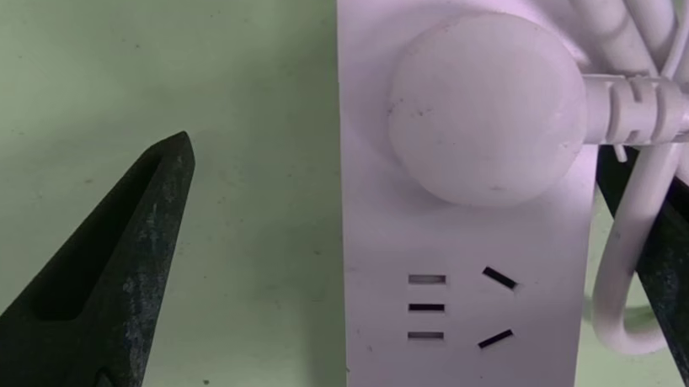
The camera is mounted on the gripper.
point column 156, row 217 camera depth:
0.099 m
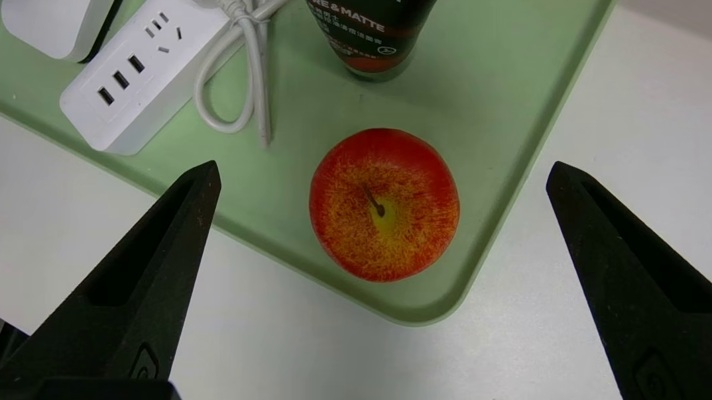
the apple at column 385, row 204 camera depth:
0.208 m
